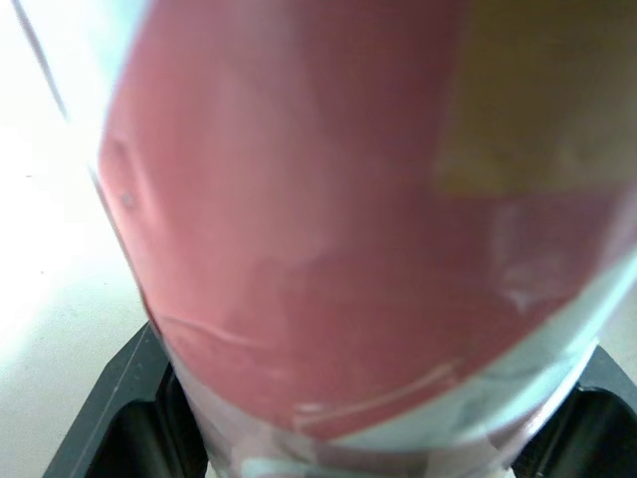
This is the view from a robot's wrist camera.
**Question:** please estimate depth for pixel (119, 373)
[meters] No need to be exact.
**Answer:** 0.06

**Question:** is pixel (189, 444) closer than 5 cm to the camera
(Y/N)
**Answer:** N

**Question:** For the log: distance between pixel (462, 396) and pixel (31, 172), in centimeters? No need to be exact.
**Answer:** 15

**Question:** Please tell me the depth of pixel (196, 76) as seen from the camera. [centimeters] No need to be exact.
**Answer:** 6

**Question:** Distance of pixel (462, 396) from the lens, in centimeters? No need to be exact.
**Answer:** 6

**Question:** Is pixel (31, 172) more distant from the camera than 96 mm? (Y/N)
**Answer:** Y

